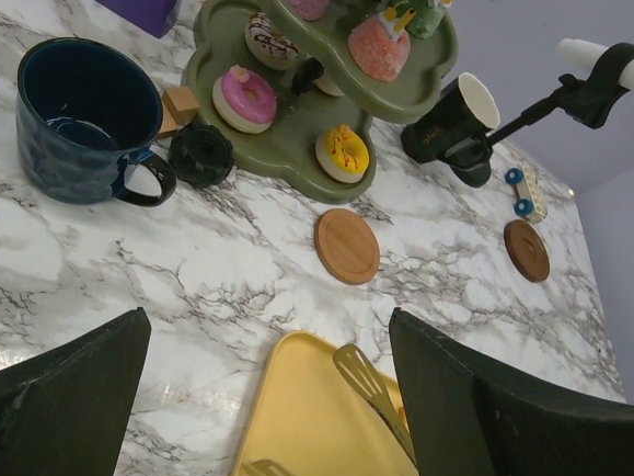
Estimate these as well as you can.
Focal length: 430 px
Question: If you flipped this picture across its horizontal axis, on which side of the pink-iced toy doughnut near 243,97 would the yellow-iced toy doughnut near 341,154 be: left or right?
A: right
B: left
Answer: A

Question: Would moving the yellow-iced toy doughnut near 341,154 leftward in the camera view bring it horizontally closer to the pink-iced toy doughnut near 243,97?
A: no
B: yes
Answer: B

